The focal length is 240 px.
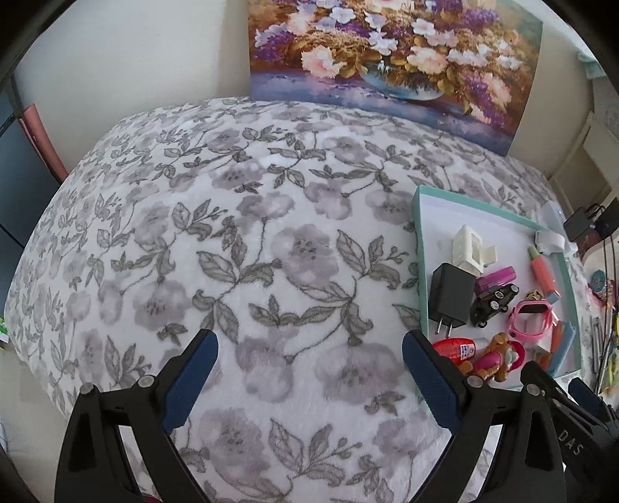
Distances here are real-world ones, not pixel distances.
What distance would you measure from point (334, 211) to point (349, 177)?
6.5 centimetres

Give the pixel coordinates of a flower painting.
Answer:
(394, 58)

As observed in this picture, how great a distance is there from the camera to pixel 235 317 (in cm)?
21.2

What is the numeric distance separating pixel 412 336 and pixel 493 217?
28.7cm

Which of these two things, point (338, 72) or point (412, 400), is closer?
point (412, 400)

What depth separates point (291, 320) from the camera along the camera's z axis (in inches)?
8.35

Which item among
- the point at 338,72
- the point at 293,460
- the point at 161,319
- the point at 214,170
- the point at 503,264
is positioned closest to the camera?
the point at 293,460

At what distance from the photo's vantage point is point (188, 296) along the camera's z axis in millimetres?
221

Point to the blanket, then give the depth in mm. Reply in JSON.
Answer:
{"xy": [232, 231], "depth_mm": 257}

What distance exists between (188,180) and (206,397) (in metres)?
0.287

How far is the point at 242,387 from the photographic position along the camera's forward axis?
18.3 centimetres

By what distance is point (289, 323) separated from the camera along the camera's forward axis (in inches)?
8.30

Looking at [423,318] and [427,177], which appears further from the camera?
[427,177]

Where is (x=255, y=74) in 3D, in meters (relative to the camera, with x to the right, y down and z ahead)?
(-0.111, -0.404, 0.374)

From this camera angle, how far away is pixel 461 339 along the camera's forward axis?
181 mm

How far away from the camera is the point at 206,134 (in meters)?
0.362

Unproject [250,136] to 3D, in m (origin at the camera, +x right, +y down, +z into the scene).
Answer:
(-0.098, -0.217, 0.349)

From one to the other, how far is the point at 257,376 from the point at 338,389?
0.071 metres

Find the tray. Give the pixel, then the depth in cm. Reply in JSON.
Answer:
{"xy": [420, 240], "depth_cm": 22.5}

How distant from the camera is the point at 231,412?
17.1cm
